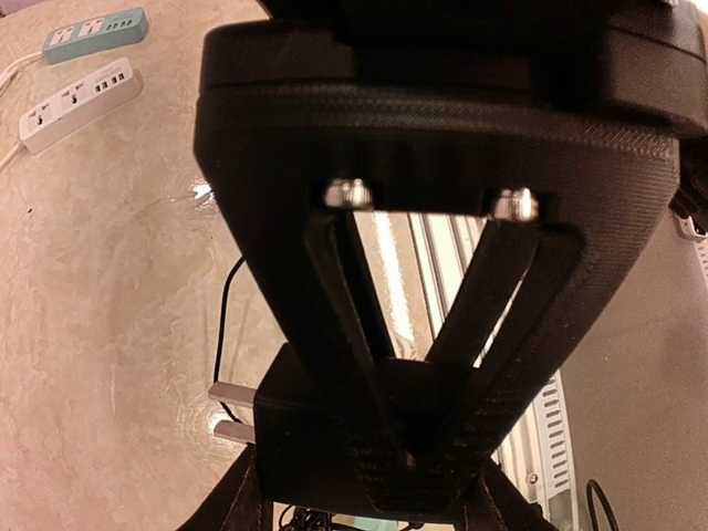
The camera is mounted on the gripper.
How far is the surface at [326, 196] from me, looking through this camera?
approximately 4.8 cm
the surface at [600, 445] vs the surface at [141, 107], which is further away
the surface at [141, 107]
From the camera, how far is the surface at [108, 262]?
approximately 32.4 cm
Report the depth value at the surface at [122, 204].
approximately 34.4 cm
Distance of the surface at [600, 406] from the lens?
approximately 34.4 cm
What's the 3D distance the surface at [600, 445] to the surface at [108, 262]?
approximately 53.4 cm
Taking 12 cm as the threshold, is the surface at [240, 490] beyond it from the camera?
no
